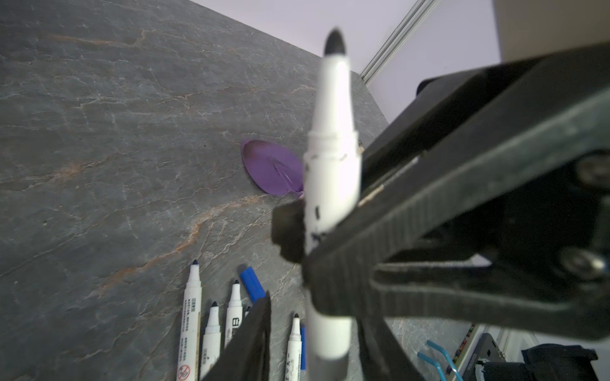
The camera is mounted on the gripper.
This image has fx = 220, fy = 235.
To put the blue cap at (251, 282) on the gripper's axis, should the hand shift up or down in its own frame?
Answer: down
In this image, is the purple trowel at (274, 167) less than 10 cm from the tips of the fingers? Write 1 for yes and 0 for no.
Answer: 0
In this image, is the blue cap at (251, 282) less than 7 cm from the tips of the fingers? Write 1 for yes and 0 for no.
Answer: 0
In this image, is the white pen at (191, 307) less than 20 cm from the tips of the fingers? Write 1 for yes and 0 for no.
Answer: 1
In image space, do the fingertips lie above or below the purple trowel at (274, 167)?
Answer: below
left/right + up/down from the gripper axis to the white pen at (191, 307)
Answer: left: 9.7 cm, down: 7.7 cm
